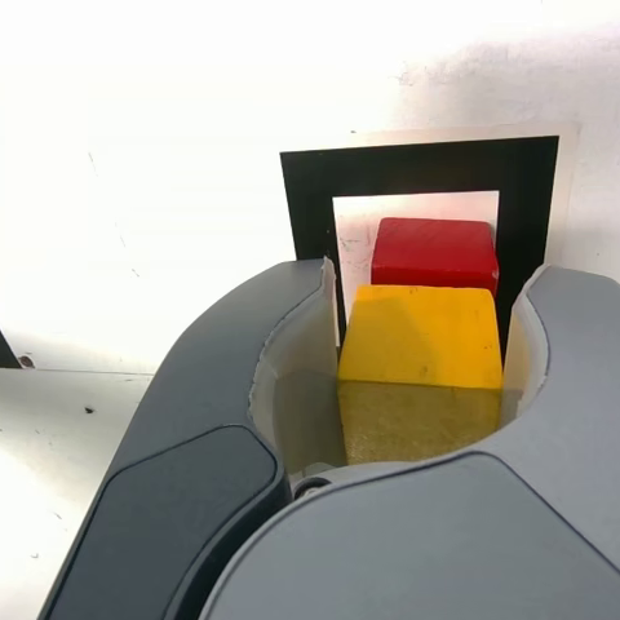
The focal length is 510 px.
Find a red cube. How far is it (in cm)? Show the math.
Position in the image: (417, 252)
Endpoints: (375, 247), (495, 259)
Span in pixels = √((495 - 375)² + (259 - 247)²) = 121 px
Real span ≈ 4.0 cm
Depth = focal length × real span / span in pixels = 510 × 4.0 / 121 = 16.9 cm
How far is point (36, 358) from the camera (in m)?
0.273
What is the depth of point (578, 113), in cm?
16.3
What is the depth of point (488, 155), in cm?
17.6
